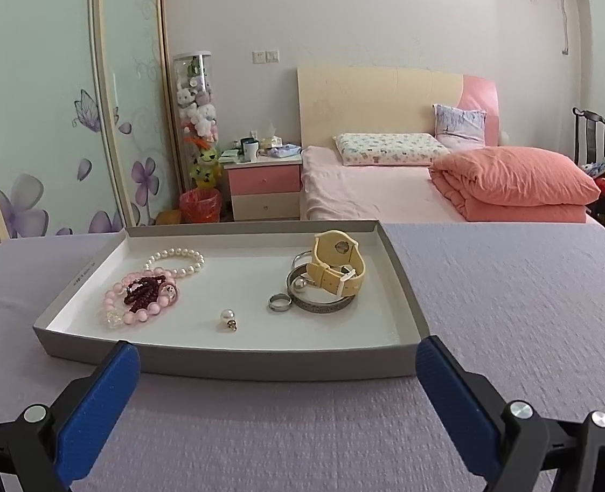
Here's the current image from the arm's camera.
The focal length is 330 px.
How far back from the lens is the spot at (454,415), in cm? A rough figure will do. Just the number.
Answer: 8
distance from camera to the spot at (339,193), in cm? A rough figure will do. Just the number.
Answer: 144
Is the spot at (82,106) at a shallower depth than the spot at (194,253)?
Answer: No.
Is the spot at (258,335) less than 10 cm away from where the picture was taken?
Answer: No.
